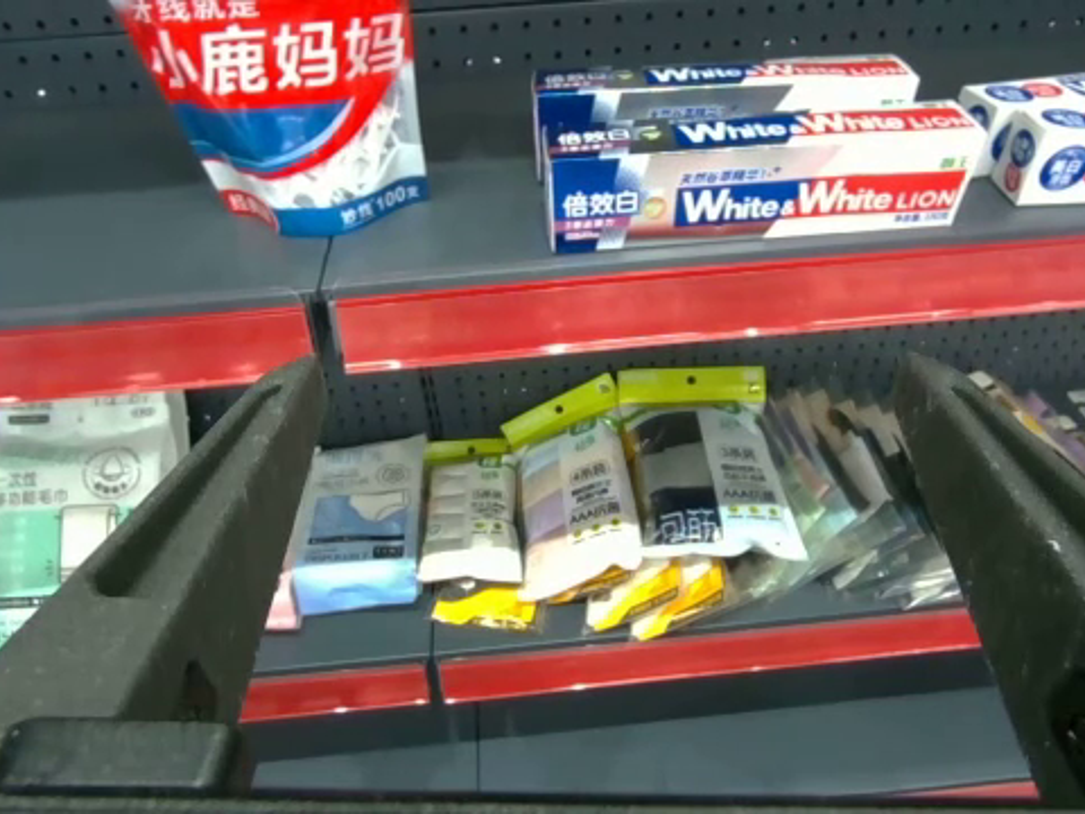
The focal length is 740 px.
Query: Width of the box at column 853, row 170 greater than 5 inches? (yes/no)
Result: no
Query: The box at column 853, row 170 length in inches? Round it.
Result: 9 inches
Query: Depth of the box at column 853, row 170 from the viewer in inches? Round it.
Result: 15 inches
